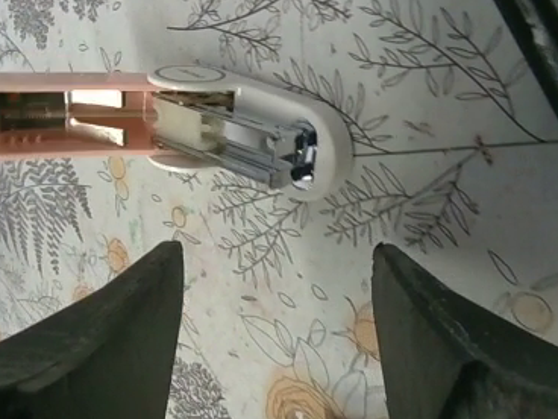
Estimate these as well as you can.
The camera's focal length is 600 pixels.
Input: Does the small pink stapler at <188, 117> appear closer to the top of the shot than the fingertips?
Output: Yes
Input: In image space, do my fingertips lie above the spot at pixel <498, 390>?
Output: Yes
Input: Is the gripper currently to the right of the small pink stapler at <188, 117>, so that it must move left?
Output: Yes
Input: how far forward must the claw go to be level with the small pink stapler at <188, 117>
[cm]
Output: 4.2 cm
